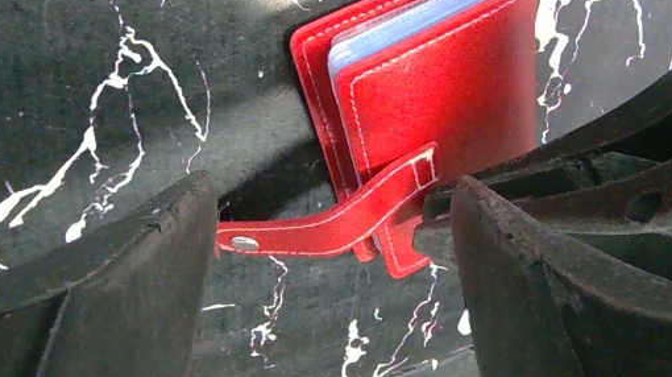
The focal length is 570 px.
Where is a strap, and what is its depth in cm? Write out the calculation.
Location: (320, 235)
Edges: (243, 253), (437, 179)
Apparent size = √((437 − 243)² + (253 − 179)²) = 208 px
Actual size ≈ 6.9 cm
Distance from the camera = focal length × actual size ÷ apparent size = 570 × 6.9 ÷ 208 = 18.9 cm
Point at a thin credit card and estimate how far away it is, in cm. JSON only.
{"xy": [410, 20], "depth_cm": 16.8}
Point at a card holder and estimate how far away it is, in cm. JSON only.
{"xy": [422, 107], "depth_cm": 17.3}
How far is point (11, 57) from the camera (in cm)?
14.1
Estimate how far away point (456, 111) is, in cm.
18.0
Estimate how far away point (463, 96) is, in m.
0.178
